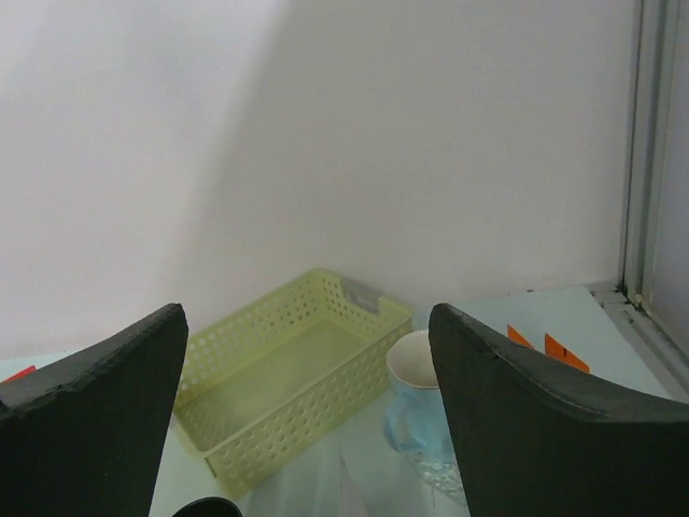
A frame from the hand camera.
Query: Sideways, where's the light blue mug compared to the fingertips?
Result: Right: 9.8 centimetres.
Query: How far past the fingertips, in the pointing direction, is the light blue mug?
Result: 6.3 centimetres.
